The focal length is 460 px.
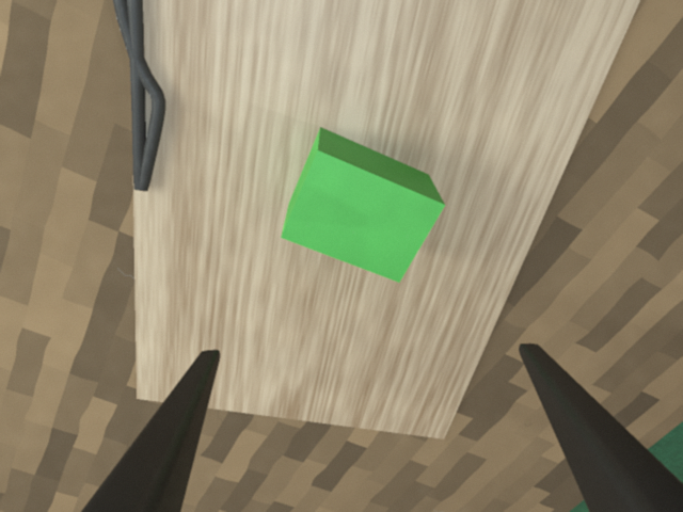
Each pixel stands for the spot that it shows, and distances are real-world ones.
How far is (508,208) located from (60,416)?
306mm

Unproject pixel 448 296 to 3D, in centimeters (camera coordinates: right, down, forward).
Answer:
(6.0, 2.2, 25.8)

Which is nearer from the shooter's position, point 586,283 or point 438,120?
point 438,120

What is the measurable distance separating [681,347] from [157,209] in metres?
0.312

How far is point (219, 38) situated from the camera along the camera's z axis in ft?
0.637

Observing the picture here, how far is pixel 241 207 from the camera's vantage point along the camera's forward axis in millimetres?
231

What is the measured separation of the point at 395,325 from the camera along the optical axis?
268mm

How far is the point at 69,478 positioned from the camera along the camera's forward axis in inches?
13.09

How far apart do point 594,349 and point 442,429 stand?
0.109 metres

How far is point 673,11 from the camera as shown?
19.2 centimetres

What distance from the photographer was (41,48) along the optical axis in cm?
19.7

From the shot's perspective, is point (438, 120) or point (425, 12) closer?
point (425, 12)

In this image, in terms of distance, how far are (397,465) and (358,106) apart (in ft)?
0.823

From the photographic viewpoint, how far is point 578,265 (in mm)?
251

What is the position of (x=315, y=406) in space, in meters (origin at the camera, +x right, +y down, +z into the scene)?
(-0.017, 0.097, 0.298)

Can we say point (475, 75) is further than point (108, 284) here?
No

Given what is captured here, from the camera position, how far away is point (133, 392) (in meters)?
0.293
